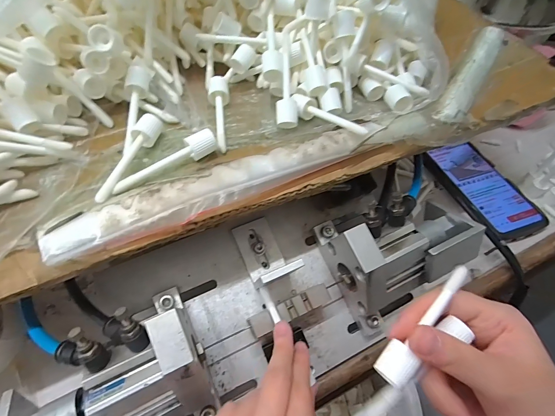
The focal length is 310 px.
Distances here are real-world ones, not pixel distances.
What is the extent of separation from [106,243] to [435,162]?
0.418 m

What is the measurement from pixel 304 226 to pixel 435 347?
0.170 meters

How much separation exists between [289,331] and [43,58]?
0.891 feet

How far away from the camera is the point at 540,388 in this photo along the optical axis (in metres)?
0.166

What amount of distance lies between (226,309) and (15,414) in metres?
0.153

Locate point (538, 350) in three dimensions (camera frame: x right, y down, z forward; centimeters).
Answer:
(15.2, 8.3, 17.9)

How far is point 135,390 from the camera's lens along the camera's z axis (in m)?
0.190

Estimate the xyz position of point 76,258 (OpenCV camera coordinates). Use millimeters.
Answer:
(-126, 31, 193)

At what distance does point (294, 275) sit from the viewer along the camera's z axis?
294 millimetres

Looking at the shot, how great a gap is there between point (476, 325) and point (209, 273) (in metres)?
0.207

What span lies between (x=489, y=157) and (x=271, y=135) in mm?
395

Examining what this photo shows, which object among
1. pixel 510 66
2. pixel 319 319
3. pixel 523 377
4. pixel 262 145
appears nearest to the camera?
pixel 523 377

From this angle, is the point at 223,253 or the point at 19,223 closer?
the point at 19,223

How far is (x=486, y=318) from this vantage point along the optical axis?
0.614 ft

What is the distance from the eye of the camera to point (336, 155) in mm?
239

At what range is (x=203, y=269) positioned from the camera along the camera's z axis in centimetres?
28.3

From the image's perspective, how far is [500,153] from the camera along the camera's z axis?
1.534ft

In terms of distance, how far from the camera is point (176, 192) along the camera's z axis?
212 millimetres

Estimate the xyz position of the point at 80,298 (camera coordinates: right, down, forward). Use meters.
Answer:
(-0.153, 0.071, 0.240)

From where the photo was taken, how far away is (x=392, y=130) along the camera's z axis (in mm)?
255

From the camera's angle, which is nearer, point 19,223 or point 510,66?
point 19,223

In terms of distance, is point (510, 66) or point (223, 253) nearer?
point (223, 253)

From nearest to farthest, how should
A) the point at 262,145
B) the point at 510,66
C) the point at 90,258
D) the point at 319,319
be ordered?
the point at 90,258, the point at 262,145, the point at 319,319, the point at 510,66
